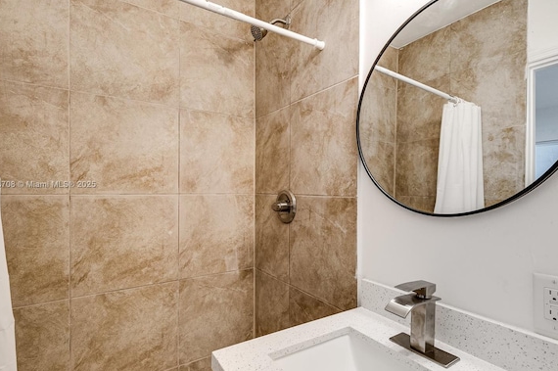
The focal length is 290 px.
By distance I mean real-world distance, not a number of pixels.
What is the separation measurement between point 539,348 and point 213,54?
163 cm

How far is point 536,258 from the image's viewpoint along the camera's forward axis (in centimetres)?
62

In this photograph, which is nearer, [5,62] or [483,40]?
[483,40]

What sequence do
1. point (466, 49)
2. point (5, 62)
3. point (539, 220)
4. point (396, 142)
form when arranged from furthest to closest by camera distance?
point (5, 62)
point (396, 142)
point (466, 49)
point (539, 220)

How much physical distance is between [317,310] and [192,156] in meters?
0.92

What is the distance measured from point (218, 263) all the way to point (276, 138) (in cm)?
72

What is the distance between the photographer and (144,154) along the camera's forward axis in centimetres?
133

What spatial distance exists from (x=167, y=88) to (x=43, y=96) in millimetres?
471

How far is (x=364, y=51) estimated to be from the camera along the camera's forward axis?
40.0 inches

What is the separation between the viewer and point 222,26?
153 centimetres

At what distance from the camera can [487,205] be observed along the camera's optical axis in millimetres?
683

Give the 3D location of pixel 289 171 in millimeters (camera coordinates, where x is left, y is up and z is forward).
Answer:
(-49, 64, 1361)

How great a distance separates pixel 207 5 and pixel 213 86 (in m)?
0.56

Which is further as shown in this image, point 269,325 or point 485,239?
point 269,325

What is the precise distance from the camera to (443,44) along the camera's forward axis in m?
0.79

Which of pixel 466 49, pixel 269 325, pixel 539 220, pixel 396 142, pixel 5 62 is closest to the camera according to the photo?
pixel 539 220

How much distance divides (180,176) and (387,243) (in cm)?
98

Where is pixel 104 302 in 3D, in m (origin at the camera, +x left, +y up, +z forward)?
(0.75, -0.50, 1.25)

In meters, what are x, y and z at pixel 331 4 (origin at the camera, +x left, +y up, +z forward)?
(-0.21, 0.71, 1.13)

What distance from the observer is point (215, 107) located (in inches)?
59.6

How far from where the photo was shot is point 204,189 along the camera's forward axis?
1478mm

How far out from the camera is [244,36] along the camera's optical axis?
161 centimetres

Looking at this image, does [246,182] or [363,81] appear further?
[246,182]
